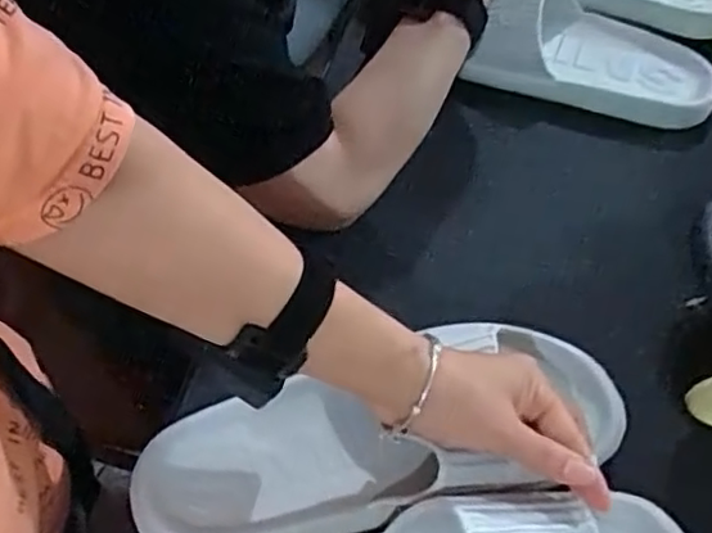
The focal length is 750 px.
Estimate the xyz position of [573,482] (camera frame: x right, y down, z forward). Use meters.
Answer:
(0.109, 0.110, 0.407)

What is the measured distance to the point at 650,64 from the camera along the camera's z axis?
2.275ft

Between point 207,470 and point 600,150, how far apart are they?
1.376 feet

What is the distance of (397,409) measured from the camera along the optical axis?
0.402 metres

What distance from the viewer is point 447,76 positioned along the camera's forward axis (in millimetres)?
520

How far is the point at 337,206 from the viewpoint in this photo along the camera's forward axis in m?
0.527

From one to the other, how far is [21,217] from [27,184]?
0.055 feet

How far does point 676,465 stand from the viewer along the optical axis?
49.6 cm

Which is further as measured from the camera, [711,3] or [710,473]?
[711,3]

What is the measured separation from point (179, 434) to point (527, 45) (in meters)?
0.443

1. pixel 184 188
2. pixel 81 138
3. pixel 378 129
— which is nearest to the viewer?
pixel 81 138

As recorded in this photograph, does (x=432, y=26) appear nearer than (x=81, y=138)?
No

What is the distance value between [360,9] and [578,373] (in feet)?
1.453

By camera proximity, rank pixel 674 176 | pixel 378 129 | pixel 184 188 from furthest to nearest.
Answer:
pixel 674 176 > pixel 378 129 > pixel 184 188

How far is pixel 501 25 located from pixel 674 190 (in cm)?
19.4

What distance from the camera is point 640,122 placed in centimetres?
67.3

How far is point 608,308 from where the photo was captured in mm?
554

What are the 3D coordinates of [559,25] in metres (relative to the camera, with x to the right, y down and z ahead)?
(0.177, -0.215, 0.701)

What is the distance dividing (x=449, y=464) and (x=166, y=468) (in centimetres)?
16.3

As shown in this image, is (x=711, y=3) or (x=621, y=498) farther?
(x=711, y=3)

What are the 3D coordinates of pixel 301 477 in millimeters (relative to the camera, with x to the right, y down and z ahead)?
(-34, 124, 446)

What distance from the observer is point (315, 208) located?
529 millimetres

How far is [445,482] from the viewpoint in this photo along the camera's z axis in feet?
1.350
